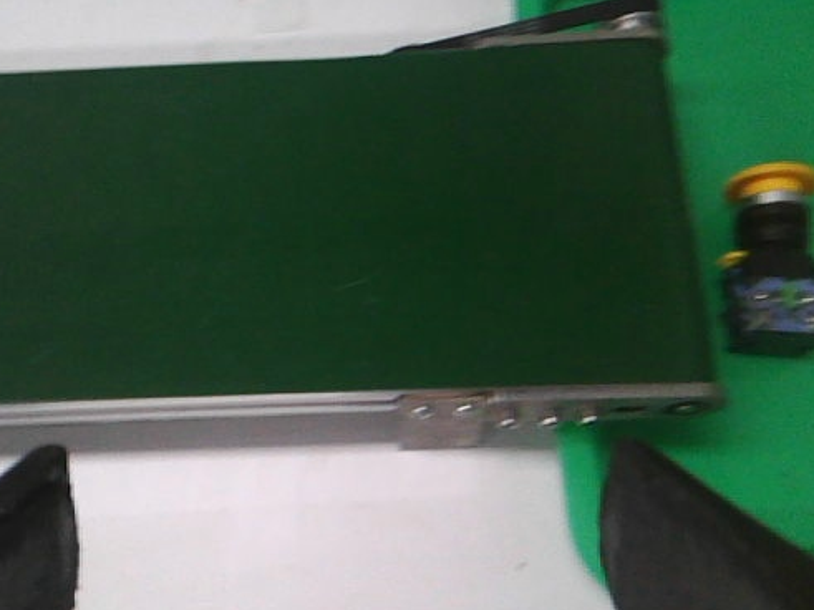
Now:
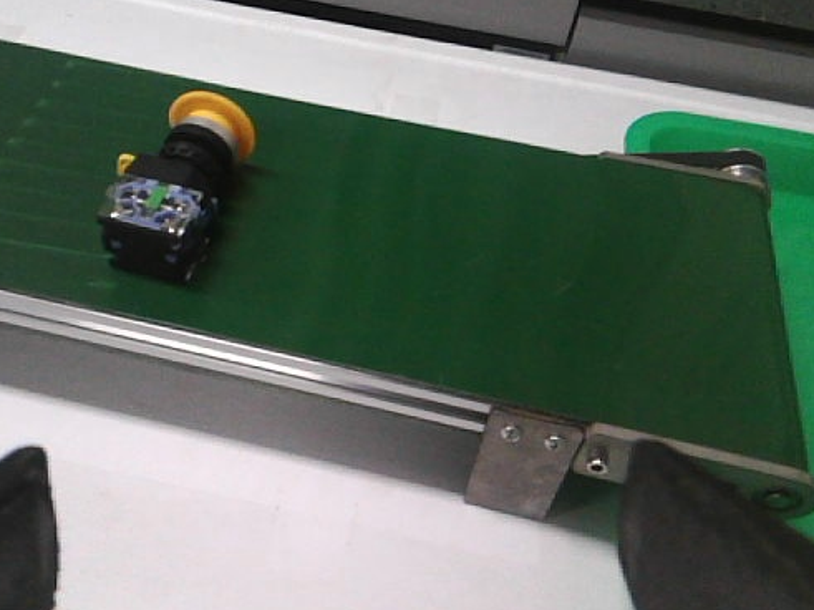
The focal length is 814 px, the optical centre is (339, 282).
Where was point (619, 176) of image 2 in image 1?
[497, 69]
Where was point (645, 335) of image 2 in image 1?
[541, 268]
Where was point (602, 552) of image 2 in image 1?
[537, 461]
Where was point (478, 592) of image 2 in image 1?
[428, 535]
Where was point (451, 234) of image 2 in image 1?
[327, 195]
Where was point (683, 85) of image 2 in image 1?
out of view
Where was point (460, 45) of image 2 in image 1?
out of view
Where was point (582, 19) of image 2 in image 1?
out of view
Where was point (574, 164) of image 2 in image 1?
[447, 67]
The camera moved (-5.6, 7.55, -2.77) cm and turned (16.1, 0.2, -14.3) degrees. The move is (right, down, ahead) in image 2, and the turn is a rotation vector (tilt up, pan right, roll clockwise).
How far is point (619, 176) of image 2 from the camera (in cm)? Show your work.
In image 1: (497, 69)
Lens distortion: small
With the camera's turn undone = (497, 69) rotated by (-16.1, -0.2, 14.3) degrees = (508, 344)
Disparity in y = 344 - 176 = 168 px
Pixels from centre = 344 - 282 = 62 px
Depth = (focal length · move down - pixels from centre · move ahead) / disparity = (814 · 7.55 - 62 · (-2.77)) / 168 = (6145.7 - (-171.74)) / 168 = 6317.44 / 168 = 37.6 cm
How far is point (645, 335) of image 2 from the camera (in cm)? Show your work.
In image 1: (541, 268)
Lens distortion: small
With the camera's turn undone = (541, 268) rotated by (-16.1, -0.2, 14.3) degrees = (515, 553)
Disparity in y = 553 - 335 = 218 px
Pixels from centre = 553 - 282 = 271 px
Depth = (focal length · move down - pixels from centre · move ahead) / disparity = (814 · 7.55 - 271 · (-2.77)) / 218 = (6145.7 - (-750.67)) / 218 = 6896.37 / 218 = 31.6 cm
